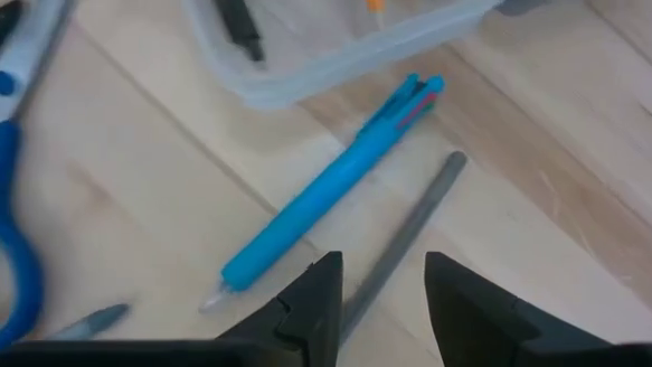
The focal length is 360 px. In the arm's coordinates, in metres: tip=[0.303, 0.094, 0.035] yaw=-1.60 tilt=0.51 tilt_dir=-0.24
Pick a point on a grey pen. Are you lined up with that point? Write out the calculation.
Grey pen: at (405, 243)
Where the gripper would land: (359, 261)
Gap right in the picture ≈ 0.022 m
Gap up in the picture ≈ 0.009 m
Picture right, in the arm's axes = (cos(yaw), sin(yaw)) = (cos(-1.60), sin(-1.60)) = (-0.029, -1.000)
Picture up, in the arm's axes = (-sin(yaw), cos(yaw)) = (1.000, -0.029)
Move = gap right × picture right + gap up × picture up = 0.022 × (-0.029, -1.000) + 0.009 × (1.000, -0.029) = (0.008, -0.022) m
Goal = tip + move = (0.303, 0.094) + (0.008, -0.022) = (0.311, 0.072) m
Length of the move = √(0.008² + (-0.022)²) = 0.023 m
Lined up (within 0.02 m)? 0.023 ≥ 0.02, so no
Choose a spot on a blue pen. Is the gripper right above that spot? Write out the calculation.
Blue pen: at (333, 193)
Where the gripper would land: (359, 261)
Gap right in the picture ≈ -0.012 m
Gap up in the picture ≈ 0.029 m
Picture right, in the arm's axes = (cos(yaw), sin(yaw)) = (cos(-1.60), sin(-1.60)) = (-0.029, -1.000)
Picture up, in the arm's axes = (-sin(yaw), cos(yaw)) = (1.000, -0.029)
Move = gap right × picture right + gap up × picture up = -0.012 × (-0.029, -1.000) + 0.029 × (1.000, -0.029) = (0.029, 0.011) m
Goal = tip + move = (0.303, 0.094) + (0.029, 0.011) = (0.332, 0.105) m
Length of the move = √(0.029² + 0.011²) = 0.031 m
Lined up (within 0.02 m)? 0.031 ≥ 0.02, so no
